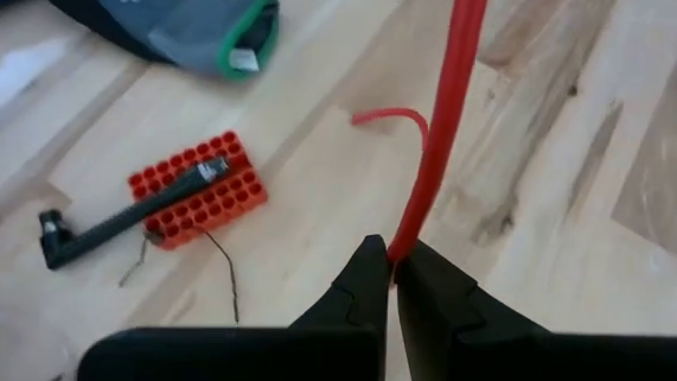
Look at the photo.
Q: Tell me how far it is between the point at (325, 115) and the point at (97, 337).
A) 35.2 cm
B) 17.4 cm
A: B
Q: Depth to the point at (288, 40), please.
A) 26.5 cm
B) 47.4 cm
A: A
Q: Depth estimate for the point at (325, 115), please.
A) 15.6 cm
B) 24.3 cm
C) 38.0 cm
A: B
Q: Please tell me the depth of the point at (557, 222) as seen from the camera.
A) 46.7 cm
B) 21.7 cm
A: B
Q: Is the point at (343, 91) less than 60 cm from the camera?
A) No
B) Yes
A: B
Q: The point at (97, 337) is how far from the camera?
A) 32.0 cm
B) 12.2 cm
C) 19.8 cm
A: C
Q: Measure the point at (343, 91) to the point at (288, 40), straight line.
A) 1.6 cm
B) 10.7 cm
C) 5.6 cm
D) 3.0 cm
A: C
